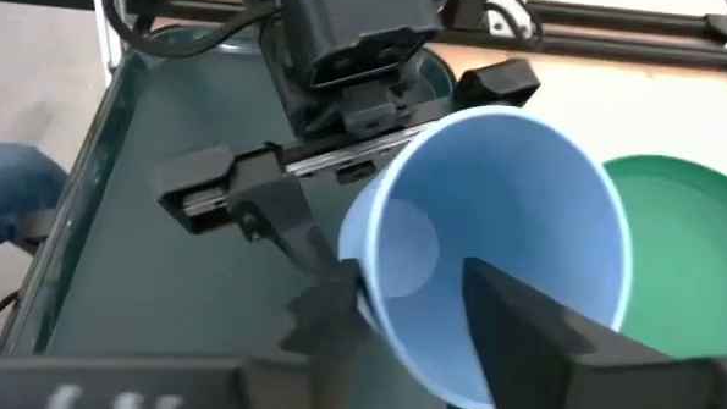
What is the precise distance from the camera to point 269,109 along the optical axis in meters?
0.418

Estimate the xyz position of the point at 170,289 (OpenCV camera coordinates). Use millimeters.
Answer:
(-163, 72, 335)

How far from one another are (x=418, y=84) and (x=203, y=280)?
0.293m

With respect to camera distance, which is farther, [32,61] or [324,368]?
[32,61]

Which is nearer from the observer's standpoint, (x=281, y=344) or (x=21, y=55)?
(x=281, y=344)

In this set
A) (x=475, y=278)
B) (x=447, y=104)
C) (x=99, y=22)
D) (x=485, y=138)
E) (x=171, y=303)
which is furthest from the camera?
(x=99, y=22)

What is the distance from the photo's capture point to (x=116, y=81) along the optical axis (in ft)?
1.303

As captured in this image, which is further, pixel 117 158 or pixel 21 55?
pixel 21 55

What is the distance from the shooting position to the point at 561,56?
461mm

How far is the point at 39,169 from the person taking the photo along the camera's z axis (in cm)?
62.0

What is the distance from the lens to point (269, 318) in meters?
0.328

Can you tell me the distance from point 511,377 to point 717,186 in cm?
42.2

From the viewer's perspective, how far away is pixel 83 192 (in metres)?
0.356

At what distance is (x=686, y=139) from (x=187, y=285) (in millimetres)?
525

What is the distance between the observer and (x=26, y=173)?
1.983 ft

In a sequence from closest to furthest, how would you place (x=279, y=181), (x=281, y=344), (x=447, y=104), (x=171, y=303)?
(x=281, y=344) → (x=279, y=181) → (x=447, y=104) → (x=171, y=303)

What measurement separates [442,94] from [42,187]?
0.627 m

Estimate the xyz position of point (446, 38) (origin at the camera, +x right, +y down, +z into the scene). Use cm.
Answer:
(9.8, -19.5, 46.1)

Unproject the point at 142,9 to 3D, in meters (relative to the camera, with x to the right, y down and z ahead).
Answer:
(-0.239, -0.211, 0.427)

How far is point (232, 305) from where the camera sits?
33.1cm

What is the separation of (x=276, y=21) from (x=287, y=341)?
0.564ft

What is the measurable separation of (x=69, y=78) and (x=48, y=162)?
1051 mm

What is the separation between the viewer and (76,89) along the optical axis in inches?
55.89
